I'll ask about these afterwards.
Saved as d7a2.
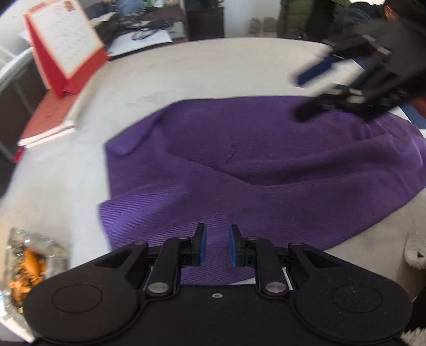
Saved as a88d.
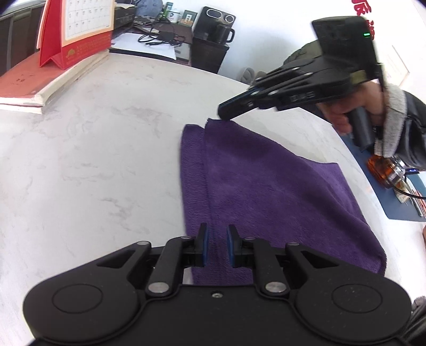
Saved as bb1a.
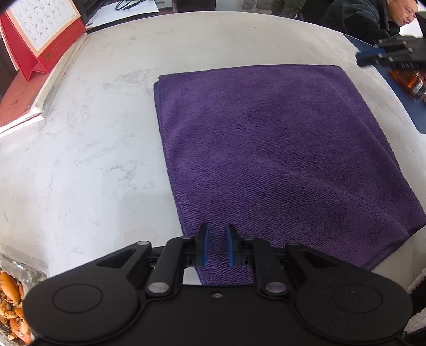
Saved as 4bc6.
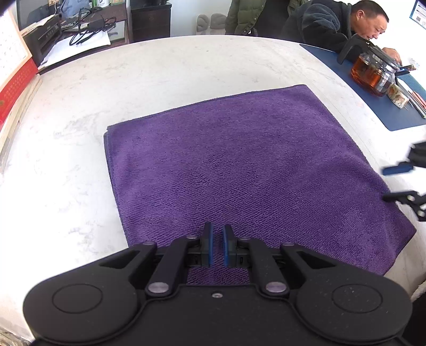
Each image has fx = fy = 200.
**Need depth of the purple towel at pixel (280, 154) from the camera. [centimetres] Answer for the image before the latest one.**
20.1 centimetres.

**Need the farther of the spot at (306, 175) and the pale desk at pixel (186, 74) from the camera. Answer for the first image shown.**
The pale desk at pixel (186, 74).

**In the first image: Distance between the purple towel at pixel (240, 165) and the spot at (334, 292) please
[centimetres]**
18.6 centimetres.

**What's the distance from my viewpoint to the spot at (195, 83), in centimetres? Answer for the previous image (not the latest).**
23.3 centimetres.

